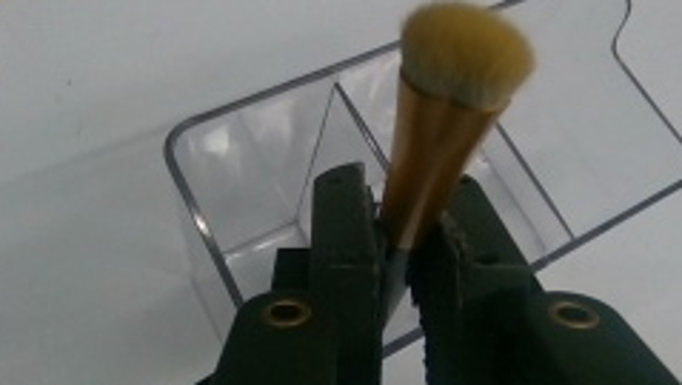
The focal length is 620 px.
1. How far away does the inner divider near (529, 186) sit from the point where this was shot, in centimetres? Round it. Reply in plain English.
The inner divider near (529, 186) is at a depth of 25 centimeters.
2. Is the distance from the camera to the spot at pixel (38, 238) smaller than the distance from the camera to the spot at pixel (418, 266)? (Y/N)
N
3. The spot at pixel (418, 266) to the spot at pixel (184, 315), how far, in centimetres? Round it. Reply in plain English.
A straight line from the spot at pixel (418, 266) to the spot at pixel (184, 315) would be 14 centimeters long.
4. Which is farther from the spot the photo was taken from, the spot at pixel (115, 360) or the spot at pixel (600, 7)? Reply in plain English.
Looking at the spot at pixel (115, 360) and the spot at pixel (600, 7), the one further back is the spot at pixel (115, 360).
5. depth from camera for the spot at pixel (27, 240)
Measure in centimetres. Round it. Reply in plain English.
From the lens, the spot at pixel (27, 240) is about 22 centimeters away.
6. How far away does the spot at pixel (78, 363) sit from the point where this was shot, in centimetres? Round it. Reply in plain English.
From the viewpoint of this photo, the spot at pixel (78, 363) is 20 centimeters away.
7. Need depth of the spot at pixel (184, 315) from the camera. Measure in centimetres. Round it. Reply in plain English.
From the viewpoint of this photo, the spot at pixel (184, 315) is 21 centimeters away.
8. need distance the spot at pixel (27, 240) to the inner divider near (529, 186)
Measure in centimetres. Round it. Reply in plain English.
The inner divider near (529, 186) lies at a distance from the spot at pixel (27, 240) of about 19 centimeters.
